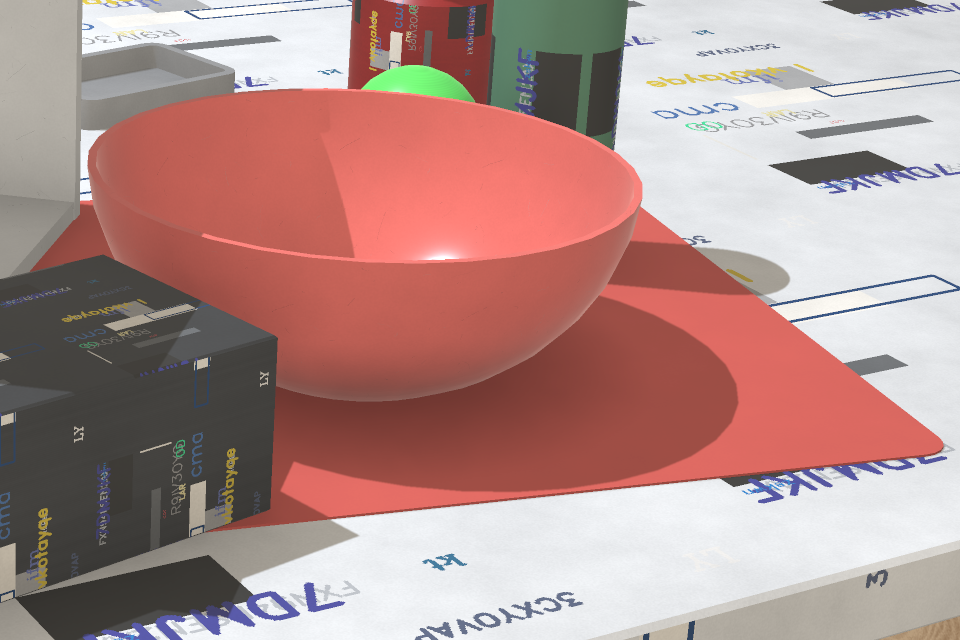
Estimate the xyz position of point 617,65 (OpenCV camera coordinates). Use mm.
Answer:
(54, -101, 970)

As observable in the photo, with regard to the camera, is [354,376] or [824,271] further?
[824,271]

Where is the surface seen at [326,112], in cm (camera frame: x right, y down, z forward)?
(-6.0, -8.1, 96.0)

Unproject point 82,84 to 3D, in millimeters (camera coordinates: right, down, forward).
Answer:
(-193, -114, 1188)

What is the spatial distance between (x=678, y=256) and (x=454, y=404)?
19.5cm

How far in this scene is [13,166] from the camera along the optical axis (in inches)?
39.64

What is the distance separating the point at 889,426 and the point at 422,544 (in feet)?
0.657

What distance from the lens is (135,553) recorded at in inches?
28.95

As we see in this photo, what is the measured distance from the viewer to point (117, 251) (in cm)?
83.7

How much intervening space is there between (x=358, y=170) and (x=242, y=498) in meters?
0.234

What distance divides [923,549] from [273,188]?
0.307 meters

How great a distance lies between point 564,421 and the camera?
0.854 m

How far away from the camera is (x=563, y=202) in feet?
3.048

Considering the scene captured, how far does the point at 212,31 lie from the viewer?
1308 mm

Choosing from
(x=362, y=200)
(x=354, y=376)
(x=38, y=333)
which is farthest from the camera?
(x=362, y=200)

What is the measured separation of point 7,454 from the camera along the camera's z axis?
0.688 meters

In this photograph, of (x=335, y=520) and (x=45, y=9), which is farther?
(x=45, y=9)

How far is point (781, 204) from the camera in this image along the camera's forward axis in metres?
1.101

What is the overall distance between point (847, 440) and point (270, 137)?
0.846 ft

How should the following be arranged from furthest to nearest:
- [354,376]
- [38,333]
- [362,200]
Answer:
[362,200], [354,376], [38,333]

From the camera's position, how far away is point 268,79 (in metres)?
1.230

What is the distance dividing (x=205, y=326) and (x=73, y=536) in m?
0.080

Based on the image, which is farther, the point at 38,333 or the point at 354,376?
the point at 354,376
